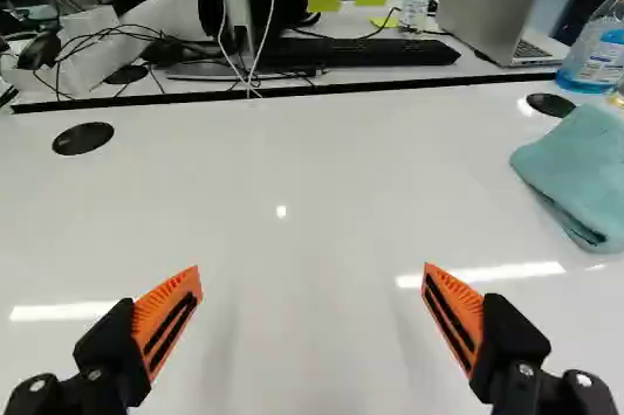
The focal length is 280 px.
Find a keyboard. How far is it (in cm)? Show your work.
Position in the image: (285, 52)
Endpoints: (262, 53), (458, 53)
Apparent size = 458 - 262 = 196 px
True size ≈ 42.5 cm
Depth = focal length × true size / apparent size = 280 × 42.5 / 196 = 60.7 cm
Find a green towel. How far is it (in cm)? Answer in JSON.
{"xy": [597, 177], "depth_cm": 32.6}
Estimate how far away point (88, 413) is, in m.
0.091
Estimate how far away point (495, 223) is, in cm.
33.4
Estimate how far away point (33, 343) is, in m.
0.235
